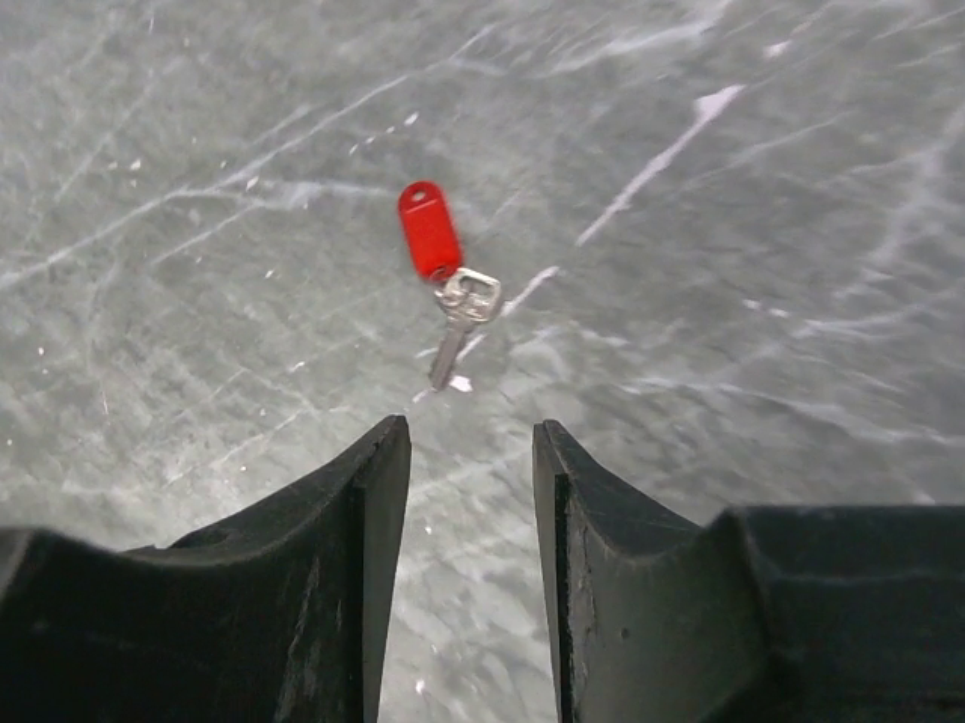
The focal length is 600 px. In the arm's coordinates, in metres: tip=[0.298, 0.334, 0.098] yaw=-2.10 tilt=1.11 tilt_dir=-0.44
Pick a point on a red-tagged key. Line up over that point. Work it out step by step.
Red-tagged key: pixel (427, 225)
Going straight down, the gripper lands at: (525, 448)
Gap right in the image ≈ -0.042 m
Gap up in the image ≈ 0.097 m
Image right, in the arm's axes = (cos(yaw), sin(yaw)) = (cos(-2.10), sin(-2.10)) = (-0.505, -0.863)
Image up, in the arm's axes = (-sin(yaw), cos(yaw)) = (0.863, -0.505)
Move = gap right × image right + gap up × image up = -0.042 × (-0.505, -0.863) + 0.097 × (0.863, -0.505) = (0.105, -0.013) m
Target = tip + move = (0.298, 0.334) + (0.105, -0.013) = (0.403, 0.321) m
Distance to move = √(0.105² + (-0.013)²) = 0.106 m
Lined up before moving (within 0.02 m)? 0.106 ≥ 0.02, so no
